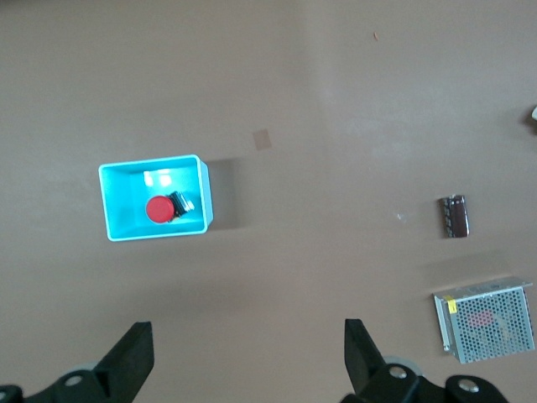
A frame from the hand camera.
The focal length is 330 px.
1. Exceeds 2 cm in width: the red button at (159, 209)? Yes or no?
Yes.
